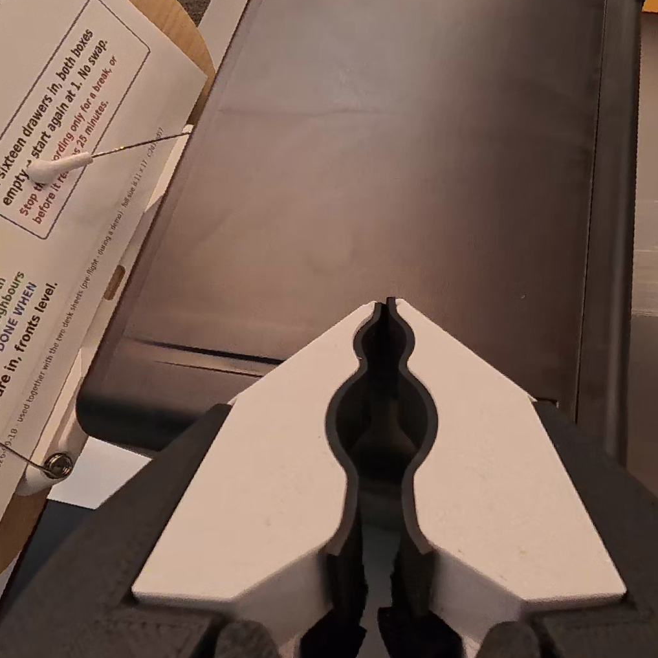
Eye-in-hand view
Q: How far away from the viewer does the spot at (257, 497) sit? Use inches. No need to be exact. Reply in plain English.
A: Roughly 3 in.
Q: When you look at this picture and think about how far things are from the camera, which would you say is nearer, the spot at (402, 620) or the spot at (226, 499)? Reply in plain English.
A: The spot at (226, 499).
Q: Say whether the spot at (595, 228) is located less than 10 in from the camera that shot this. Answer yes or no.
A: yes
Q: Along the viewing direction, how far away is the spot at (72, 149)? Use inches. No need to be exact. Reply in plain English.
A: Depth: 11 in.
Q: Measure how far the spot at (492, 591) and the spot at (402, 620) are from each other. Use inches. No need to be exact. Reply in plain English.
A: Close to 11 in.
Q: Please give distance of the spot at (257, 497) from the spot at (72, 149). Use inches. No need to be exact. Reply in plain English.
A: Straight line: 10 in.
Q: Along the viewing direction, how far away is the spot at (581, 29)? Use inches. No need to be exact. Reply in plain English.
A: Depth: 7 in.
Q: Distance from the spot at (226, 499) to the spot at (595, 228)? Use inches. No need to be exact. Reply in plain English.
A: Best guess: 5 in.
